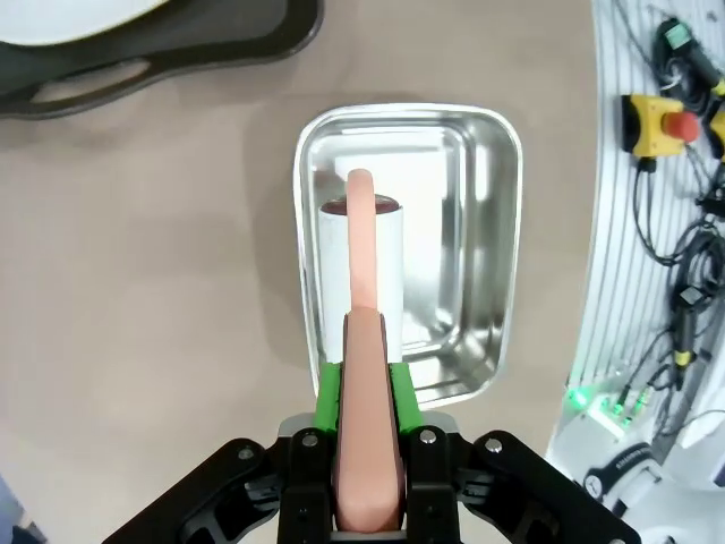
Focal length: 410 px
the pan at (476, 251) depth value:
27.2 cm
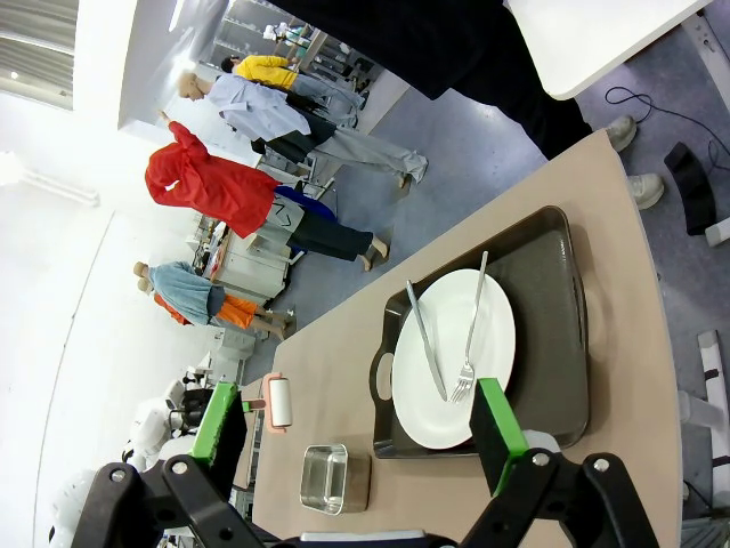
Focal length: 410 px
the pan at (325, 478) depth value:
77.6 cm
